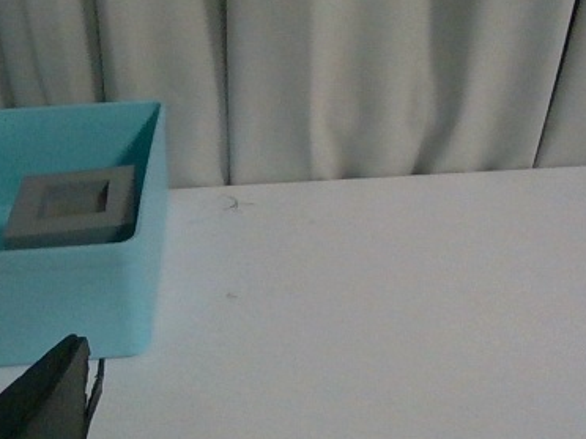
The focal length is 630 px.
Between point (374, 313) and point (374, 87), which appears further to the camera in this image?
point (374, 87)

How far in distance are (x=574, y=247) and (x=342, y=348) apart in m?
0.24

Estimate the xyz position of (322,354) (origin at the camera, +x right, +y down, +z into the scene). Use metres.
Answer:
(0.020, 0.095, 0.447)

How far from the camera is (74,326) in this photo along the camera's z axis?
0.41 metres

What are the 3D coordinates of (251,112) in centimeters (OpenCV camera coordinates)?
(-4.0, -10.2, 59.4)

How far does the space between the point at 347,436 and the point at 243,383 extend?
79 millimetres

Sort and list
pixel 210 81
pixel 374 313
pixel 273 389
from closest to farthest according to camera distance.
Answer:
pixel 273 389, pixel 374 313, pixel 210 81

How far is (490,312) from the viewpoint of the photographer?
1.586 feet

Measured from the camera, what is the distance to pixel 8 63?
547mm

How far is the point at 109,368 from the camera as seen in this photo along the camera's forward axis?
0.43 metres

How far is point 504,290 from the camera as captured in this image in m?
0.50

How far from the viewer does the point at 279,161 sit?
0.63 m

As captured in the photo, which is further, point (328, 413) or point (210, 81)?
point (210, 81)

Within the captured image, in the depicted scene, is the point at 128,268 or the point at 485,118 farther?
the point at 485,118

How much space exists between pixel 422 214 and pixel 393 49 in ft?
0.51

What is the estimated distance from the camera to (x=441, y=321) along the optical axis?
47.5 cm

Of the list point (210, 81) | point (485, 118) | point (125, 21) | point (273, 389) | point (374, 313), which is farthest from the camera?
point (485, 118)

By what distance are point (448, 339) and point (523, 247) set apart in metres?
0.14

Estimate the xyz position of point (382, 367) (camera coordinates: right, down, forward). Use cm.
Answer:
(6.1, 10.2, 43.7)

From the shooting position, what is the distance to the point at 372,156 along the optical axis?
64.2 centimetres

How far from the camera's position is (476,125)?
0.63 metres

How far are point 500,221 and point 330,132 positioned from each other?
0.18 meters

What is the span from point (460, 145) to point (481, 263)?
156 mm
